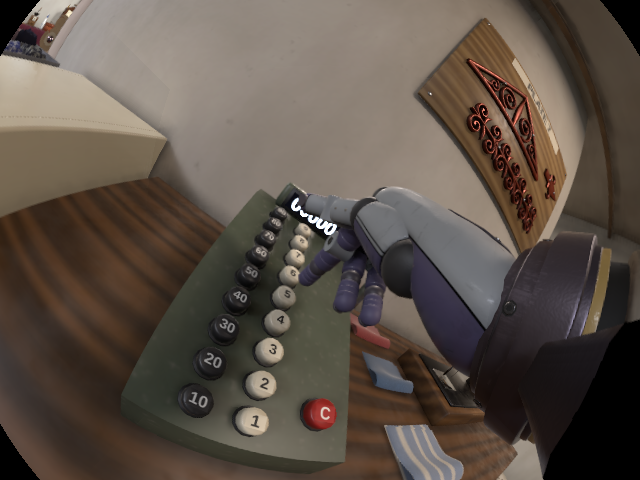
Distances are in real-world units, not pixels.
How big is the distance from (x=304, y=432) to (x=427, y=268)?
16.4 centimetres

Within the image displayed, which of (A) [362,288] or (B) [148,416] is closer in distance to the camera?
(B) [148,416]

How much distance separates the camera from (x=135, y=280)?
198 millimetres

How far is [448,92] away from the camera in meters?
0.464

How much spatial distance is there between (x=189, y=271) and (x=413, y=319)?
0.723m

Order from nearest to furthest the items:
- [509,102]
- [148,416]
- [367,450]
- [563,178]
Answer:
[148,416]
[367,450]
[509,102]
[563,178]

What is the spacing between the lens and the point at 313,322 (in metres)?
0.220

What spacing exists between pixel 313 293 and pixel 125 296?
21.9cm

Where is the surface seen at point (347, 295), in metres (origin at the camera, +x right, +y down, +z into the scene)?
(0.018, 0.037, 0.145)

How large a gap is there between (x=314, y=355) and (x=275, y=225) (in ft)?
0.504

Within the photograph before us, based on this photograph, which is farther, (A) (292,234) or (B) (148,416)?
(A) (292,234)

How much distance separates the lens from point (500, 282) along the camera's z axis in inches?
1.75

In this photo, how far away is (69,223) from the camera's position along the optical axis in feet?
0.496

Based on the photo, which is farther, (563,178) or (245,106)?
(563,178)

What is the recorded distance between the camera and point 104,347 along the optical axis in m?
0.112

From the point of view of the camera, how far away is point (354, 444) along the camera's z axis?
0.197 m

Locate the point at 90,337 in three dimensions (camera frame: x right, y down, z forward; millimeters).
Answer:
(-201, 85, 105)

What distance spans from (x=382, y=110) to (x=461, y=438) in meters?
0.846

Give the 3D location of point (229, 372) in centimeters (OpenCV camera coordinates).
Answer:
(-6.6, 9.6, 13.2)

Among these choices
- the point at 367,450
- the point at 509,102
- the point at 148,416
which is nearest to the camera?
the point at 148,416

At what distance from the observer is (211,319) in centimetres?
15.1

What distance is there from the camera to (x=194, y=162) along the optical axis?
469mm

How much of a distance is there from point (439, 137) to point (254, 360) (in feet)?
2.173
